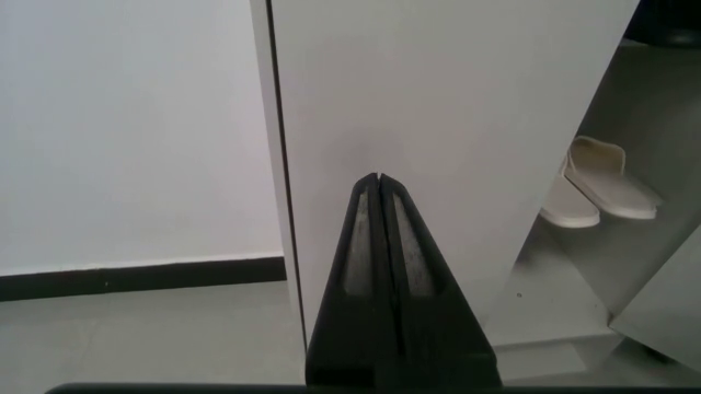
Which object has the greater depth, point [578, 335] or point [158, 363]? point [158, 363]
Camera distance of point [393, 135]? ~29.3 cm
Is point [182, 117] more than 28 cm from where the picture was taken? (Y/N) Y
